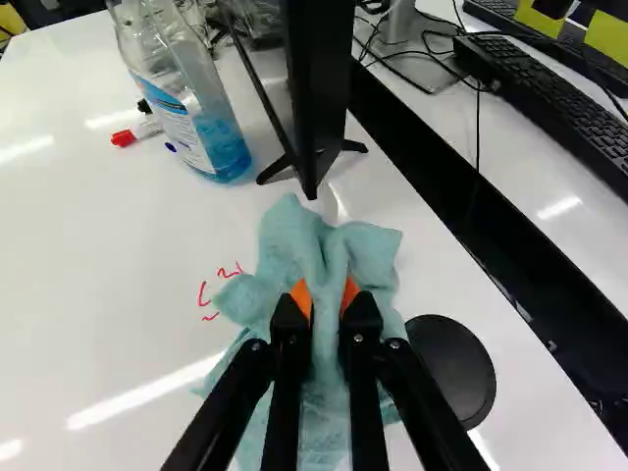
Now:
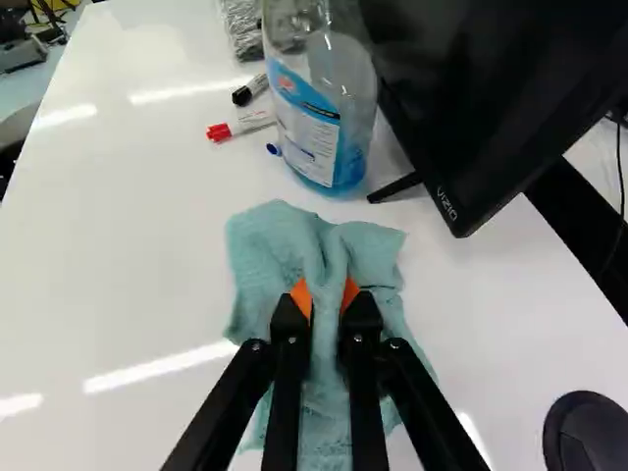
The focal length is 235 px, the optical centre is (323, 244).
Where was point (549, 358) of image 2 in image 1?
[401, 291]
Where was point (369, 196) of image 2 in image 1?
[257, 178]
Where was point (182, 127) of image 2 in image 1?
[91, 137]
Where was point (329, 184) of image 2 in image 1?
[212, 171]
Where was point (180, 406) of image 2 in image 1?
[77, 371]
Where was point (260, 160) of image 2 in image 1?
[164, 159]
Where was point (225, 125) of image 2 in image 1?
[128, 130]
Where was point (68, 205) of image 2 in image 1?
out of view
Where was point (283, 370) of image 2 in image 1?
on the gripper
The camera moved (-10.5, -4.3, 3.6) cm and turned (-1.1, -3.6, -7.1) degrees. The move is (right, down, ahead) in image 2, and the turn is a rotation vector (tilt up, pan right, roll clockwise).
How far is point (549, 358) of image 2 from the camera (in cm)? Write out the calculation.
Same point in image 1: (401, 291)
Lens distortion: too large to triangulate
Depth by eye ≈ 19.2 cm
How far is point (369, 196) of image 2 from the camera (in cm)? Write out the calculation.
Same point in image 1: (257, 178)
Lens distortion: small
With the camera's turn undone = (257, 178) rotated by (1.1, 3.6, 7.1) degrees = (281, 167)
Shift in x = 281 - 369 = -88 px
Pixels from centre = 281 - 323 = -42 px
Depth = (focal length × move right - pixels from centre × move ahead) / shift = (235 × (-10.5) - (-42) × 3.6) / (-88) = (-2467.5 - (-151.2)) / (-88) = -2316.3 / (-88) = 26.3 cm
